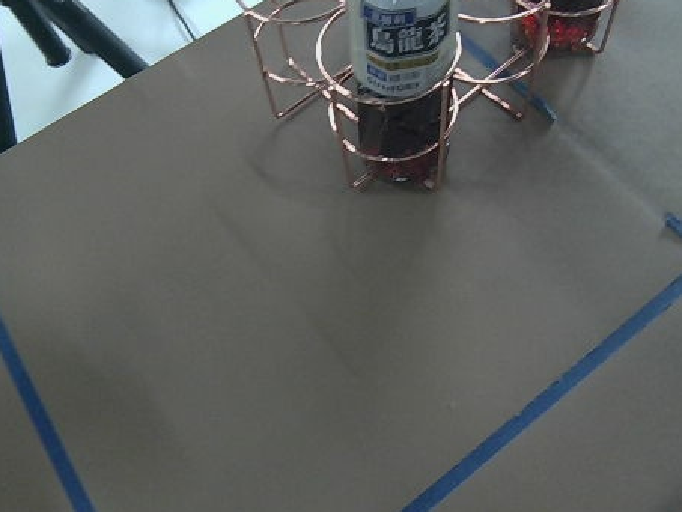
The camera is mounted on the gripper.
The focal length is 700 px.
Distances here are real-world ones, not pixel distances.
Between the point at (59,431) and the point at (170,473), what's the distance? From the point at (59,431) to the point at (170,473) it is 3.1 inches.
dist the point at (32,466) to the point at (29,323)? Taking depth into account, the point at (32,466) and the point at (29,323) are 3.8 inches apart.
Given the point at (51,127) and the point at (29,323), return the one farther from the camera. Of the point at (51,127) and the point at (29,323), the one sitting further away is the point at (51,127).
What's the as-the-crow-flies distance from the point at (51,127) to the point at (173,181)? A string stretched from the point at (51,127) to the point at (173,181) would measure 4.7 inches.
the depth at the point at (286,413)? Relative to the camera, the point at (286,413) sits at a depth of 17.2 inches.
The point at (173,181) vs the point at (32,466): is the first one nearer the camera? No.
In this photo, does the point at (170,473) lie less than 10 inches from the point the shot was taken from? No.
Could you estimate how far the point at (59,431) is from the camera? Seen from the camera, the point at (59,431) lies at a depth of 17.7 inches.
